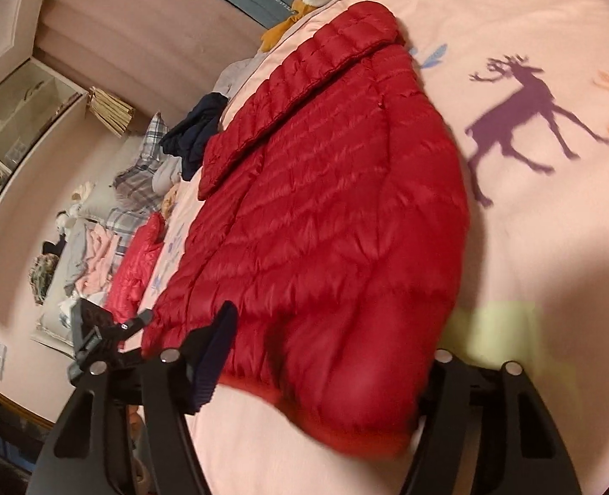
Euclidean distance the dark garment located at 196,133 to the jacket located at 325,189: 773 mm
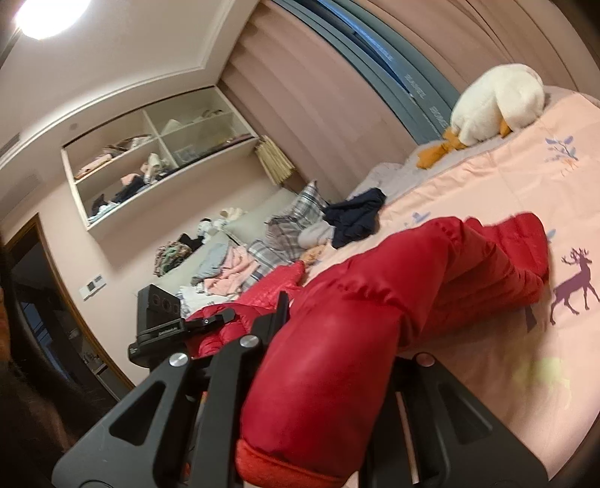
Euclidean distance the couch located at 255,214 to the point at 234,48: 1631 mm
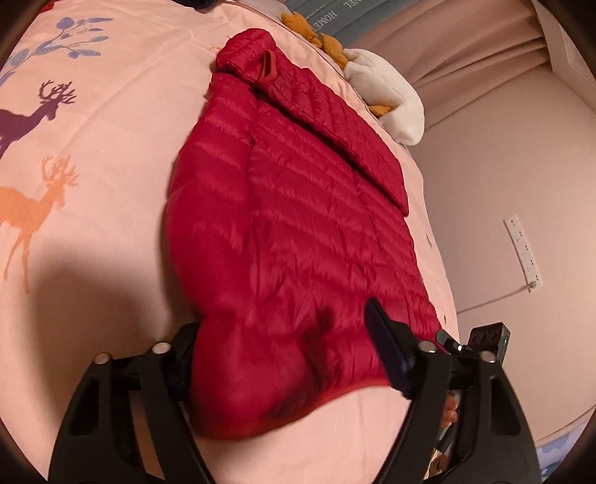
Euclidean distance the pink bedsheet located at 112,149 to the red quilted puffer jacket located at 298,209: 139 mm
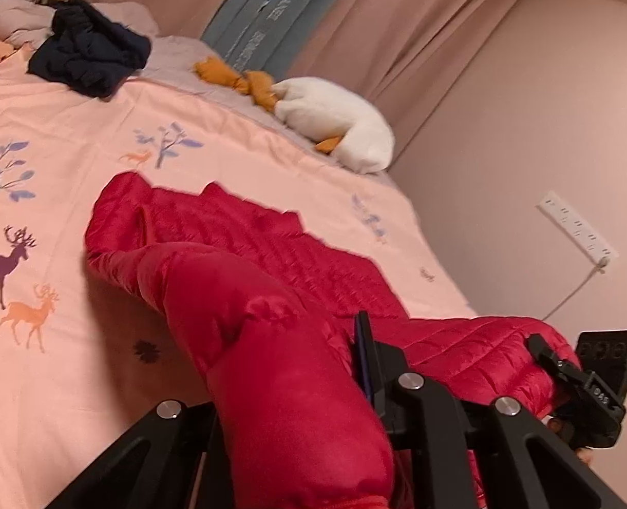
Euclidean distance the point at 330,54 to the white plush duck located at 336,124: 658 mm
